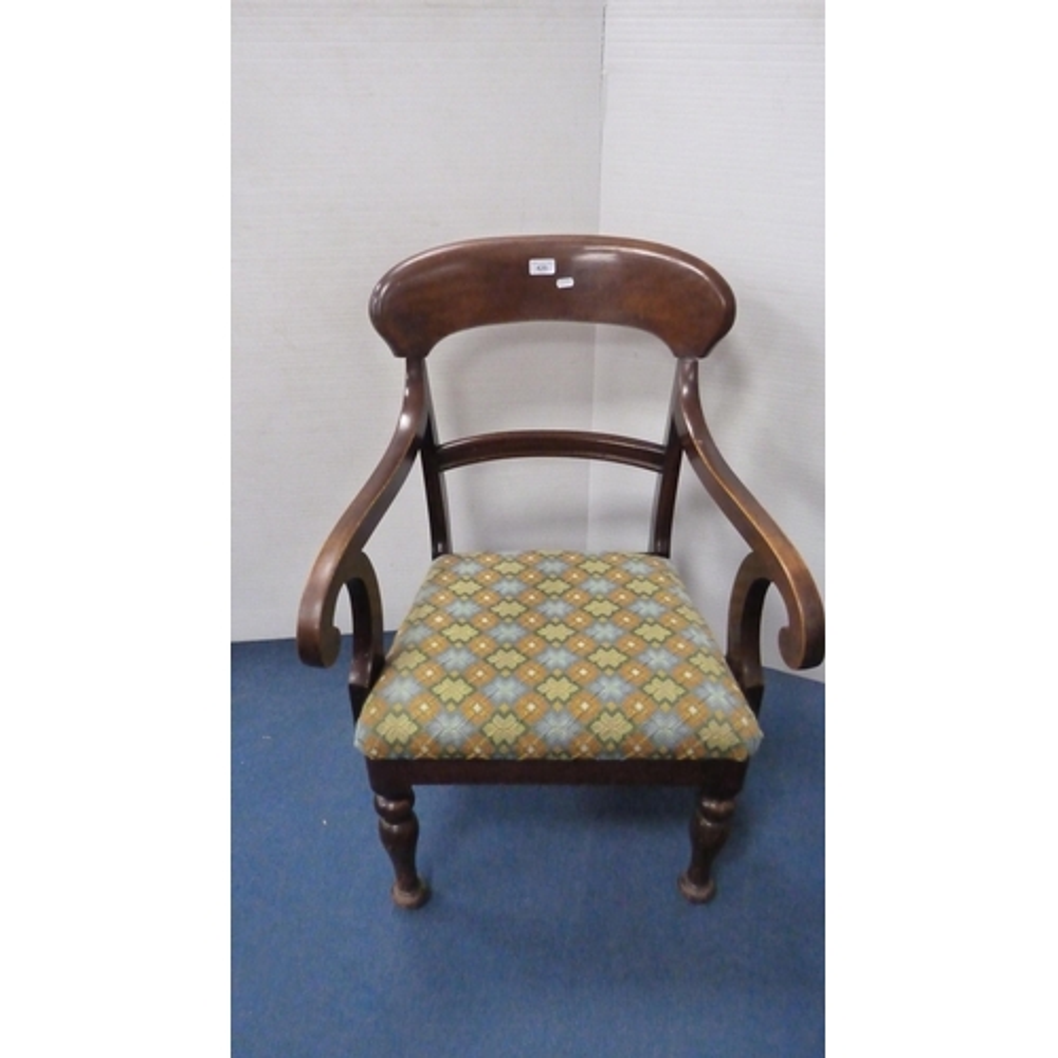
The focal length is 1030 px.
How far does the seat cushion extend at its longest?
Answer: about 0.43 metres
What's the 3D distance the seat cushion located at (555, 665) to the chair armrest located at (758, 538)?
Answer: about 0.30 metres
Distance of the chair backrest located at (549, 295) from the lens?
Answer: about 1.51 metres
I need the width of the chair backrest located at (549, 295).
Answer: about 0.50 metres
